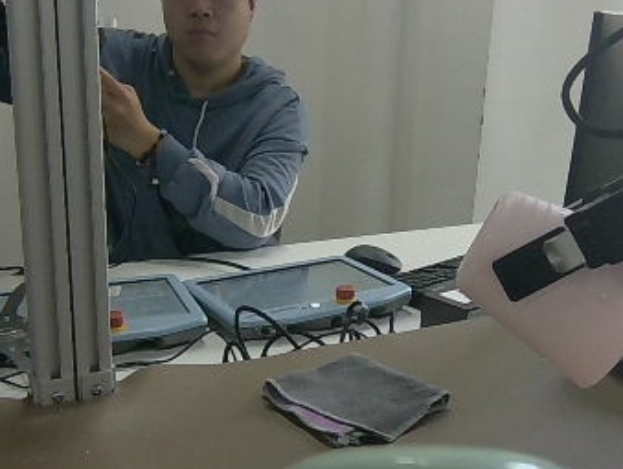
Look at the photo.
Query: What's farther from the viewpoint: pixel [157, 65] or pixel [392, 56]?
Result: pixel [392, 56]
Query: pixel [313, 331] vs pixel [164, 232], which is further away
Result: pixel [164, 232]
Query: Looking at this photo, is pixel [554, 453] or pixel [171, 260] farther from where the picture was taken?
Result: pixel [171, 260]
Query: What's the depth of pixel [478, 162] in this frame in meters?
Result: ~2.55 metres
Query: How far would I have to move to get from pixel [392, 56] to pixel [171, 260] in a straight line in meters?
Result: ~1.49 metres
